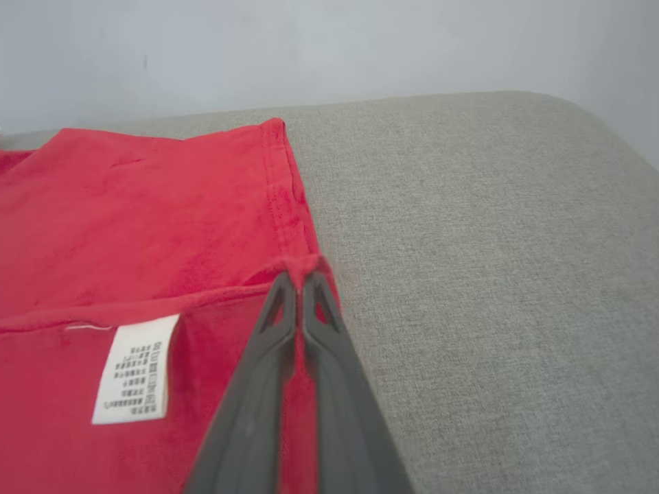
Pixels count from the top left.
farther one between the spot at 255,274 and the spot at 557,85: The spot at 557,85
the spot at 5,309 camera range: 0.165 metres
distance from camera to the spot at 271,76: 0.448 metres
